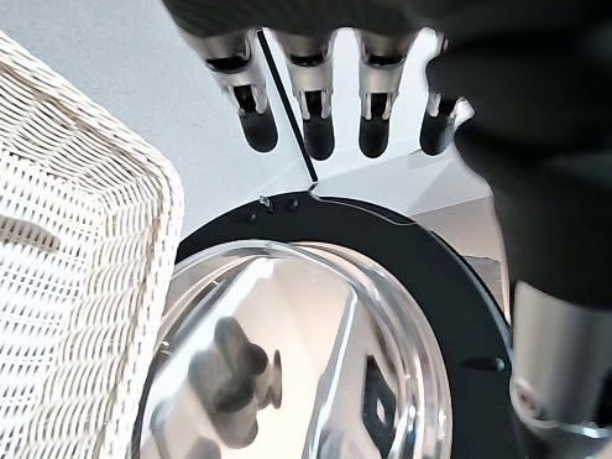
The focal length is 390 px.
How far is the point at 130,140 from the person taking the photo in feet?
1.082

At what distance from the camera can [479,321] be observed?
13.05 inches

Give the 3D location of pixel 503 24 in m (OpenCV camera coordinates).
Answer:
(0.026, -0.026, 0.051)

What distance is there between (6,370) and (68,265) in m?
0.087

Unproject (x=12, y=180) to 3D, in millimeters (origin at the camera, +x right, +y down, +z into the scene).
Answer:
(-215, -35, 301)

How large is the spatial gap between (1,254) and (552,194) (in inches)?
13.40

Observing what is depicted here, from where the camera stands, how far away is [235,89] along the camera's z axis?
13.9 cm

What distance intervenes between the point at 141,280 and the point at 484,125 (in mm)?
303

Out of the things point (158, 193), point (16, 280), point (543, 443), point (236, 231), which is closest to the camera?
point (543, 443)

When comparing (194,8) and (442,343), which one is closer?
(194,8)

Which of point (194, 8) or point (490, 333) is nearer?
point (194, 8)

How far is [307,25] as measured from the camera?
3.13 inches

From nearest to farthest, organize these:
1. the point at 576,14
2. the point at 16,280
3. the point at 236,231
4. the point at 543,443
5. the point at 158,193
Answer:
1. the point at 576,14
2. the point at 543,443
3. the point at 16,280
4. the point at 158,193
5. the point at 236,231

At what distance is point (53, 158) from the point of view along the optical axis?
1.053 ft

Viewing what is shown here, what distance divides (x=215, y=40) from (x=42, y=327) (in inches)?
11.56

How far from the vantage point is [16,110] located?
28.4cm

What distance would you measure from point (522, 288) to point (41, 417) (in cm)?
33.2

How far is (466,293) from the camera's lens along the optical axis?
0.347m

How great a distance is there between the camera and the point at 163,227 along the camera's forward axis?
1.095ft

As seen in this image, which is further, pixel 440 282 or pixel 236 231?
pixel 236 231

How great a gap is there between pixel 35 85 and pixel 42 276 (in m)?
0.136

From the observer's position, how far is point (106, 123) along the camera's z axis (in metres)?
0.314

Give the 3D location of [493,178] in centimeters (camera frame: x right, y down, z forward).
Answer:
(3.0, -0.8, 6.2)
